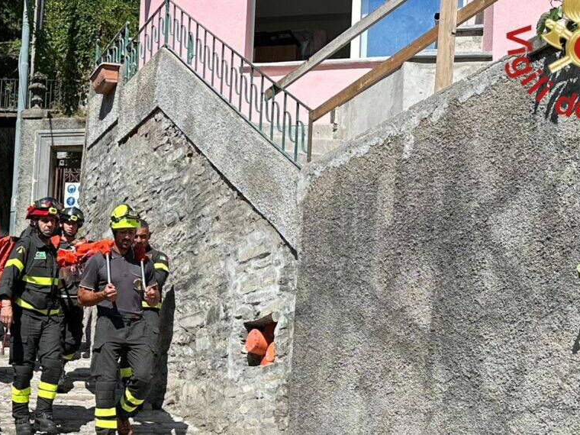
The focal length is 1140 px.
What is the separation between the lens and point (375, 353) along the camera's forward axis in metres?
7.09

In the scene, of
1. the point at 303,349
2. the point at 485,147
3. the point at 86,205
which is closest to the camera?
the point at 485,147

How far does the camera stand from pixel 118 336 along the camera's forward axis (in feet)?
28.0

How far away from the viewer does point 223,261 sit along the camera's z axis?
9405 millimetres

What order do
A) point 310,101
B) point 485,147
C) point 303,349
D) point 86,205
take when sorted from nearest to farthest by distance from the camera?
point 485,147 < point 303,349 < point 310,101 < point 86,205

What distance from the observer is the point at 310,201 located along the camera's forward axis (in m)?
8.11

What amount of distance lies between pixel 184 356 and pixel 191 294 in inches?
21.4

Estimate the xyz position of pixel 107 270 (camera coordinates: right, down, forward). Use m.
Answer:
(-1.38, 0.40, 8.58)

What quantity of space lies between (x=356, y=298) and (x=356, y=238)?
39cm

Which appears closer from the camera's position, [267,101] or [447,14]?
[447,14]

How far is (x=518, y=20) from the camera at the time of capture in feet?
29.4

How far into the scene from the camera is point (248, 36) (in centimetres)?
1278

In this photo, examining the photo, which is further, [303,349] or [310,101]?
[310,101]

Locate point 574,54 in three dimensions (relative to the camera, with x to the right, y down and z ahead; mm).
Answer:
(1371, -786, 5508)

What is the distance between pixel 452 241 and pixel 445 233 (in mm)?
100

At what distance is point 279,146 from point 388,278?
7.27 ft

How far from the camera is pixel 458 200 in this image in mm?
6344

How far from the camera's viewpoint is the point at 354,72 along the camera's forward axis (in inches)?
469

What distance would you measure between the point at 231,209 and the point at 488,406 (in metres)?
3.95

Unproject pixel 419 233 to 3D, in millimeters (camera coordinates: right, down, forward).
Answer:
(764, 97, 6723)

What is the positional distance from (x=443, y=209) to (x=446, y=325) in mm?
664

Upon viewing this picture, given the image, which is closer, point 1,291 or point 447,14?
point 447,14

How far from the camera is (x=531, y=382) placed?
219 inches
